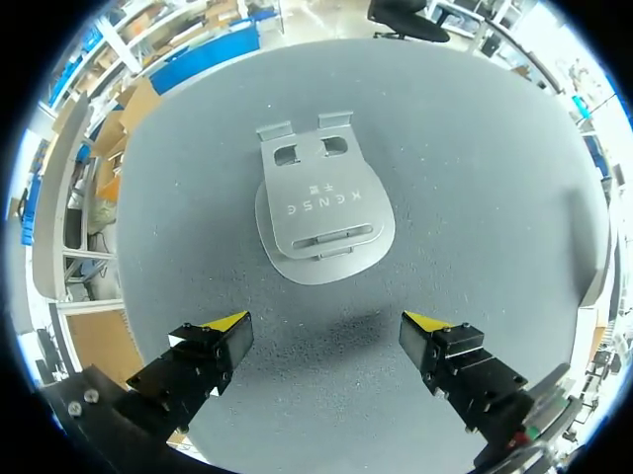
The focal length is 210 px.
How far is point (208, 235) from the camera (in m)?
0.129
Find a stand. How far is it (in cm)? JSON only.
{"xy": [321, 211], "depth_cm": 11.0}
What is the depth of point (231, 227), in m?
0.130
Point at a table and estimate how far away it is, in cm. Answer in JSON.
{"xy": [475, 178], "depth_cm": 13.8}
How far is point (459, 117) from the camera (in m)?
0.147
